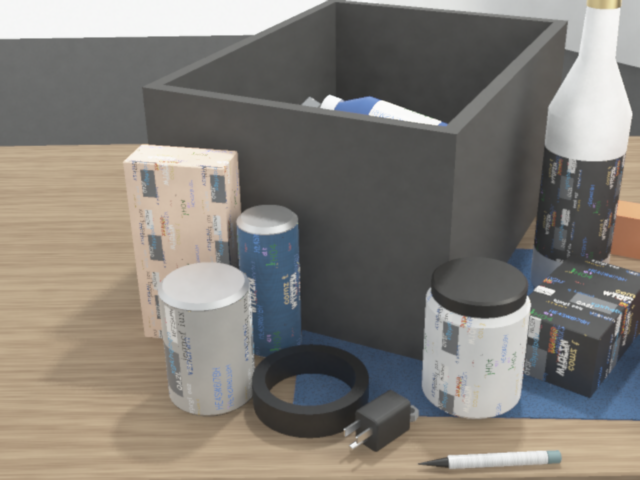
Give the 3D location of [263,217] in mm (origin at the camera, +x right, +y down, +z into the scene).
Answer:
(-49, -19, 762)

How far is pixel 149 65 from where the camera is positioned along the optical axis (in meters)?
4.714

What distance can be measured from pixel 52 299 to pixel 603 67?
58.3cm

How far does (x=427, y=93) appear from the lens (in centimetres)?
111.0

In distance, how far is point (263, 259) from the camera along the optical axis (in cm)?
75.4

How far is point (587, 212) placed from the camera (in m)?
0.846

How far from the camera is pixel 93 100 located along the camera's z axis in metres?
4.204

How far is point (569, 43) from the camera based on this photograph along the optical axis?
191.04 inches

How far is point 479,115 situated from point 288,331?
25.2 centimetres

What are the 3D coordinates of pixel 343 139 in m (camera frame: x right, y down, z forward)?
(0.020, -0.084, 0.739)

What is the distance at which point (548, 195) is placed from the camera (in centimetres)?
86.1

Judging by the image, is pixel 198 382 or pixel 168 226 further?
pixel 168 226

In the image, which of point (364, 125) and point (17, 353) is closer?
point (364, 125)

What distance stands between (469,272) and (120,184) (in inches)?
23.64

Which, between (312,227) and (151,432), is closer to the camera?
(151,432)

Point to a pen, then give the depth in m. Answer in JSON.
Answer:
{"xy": [496, 459], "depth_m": 0.673}

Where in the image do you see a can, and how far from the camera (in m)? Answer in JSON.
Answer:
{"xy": [207, 338], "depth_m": 0.697}

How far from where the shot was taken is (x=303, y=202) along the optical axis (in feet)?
2.575

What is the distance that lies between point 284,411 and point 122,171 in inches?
23.79
